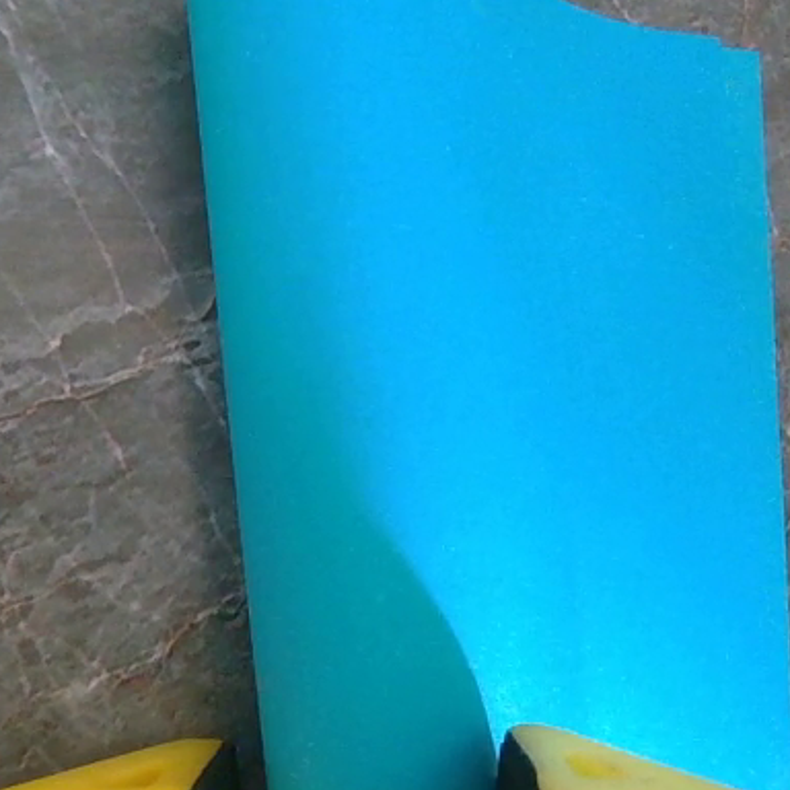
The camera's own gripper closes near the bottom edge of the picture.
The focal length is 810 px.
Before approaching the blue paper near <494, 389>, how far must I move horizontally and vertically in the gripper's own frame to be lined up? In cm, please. right by 1.8 centimeters, up by 3.7 centimeters
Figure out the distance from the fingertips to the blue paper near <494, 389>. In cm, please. 4.9 centimeters
